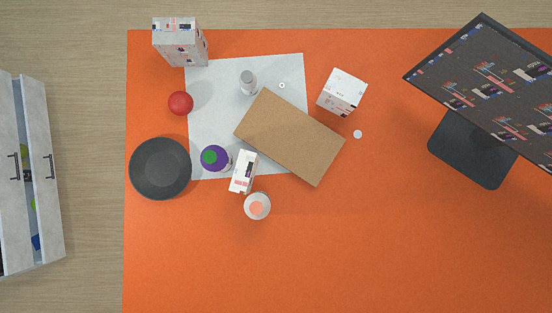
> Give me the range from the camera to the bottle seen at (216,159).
81.7 cm
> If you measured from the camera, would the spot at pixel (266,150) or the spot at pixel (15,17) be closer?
the spot at pixel (266,150)
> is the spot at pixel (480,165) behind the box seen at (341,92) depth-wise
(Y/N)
Y
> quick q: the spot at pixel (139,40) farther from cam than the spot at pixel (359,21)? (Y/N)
N
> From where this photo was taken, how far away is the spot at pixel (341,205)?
98.6 cm
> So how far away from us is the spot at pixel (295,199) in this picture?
98.6 cm
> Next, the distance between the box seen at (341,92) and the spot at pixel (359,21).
120.8 cm
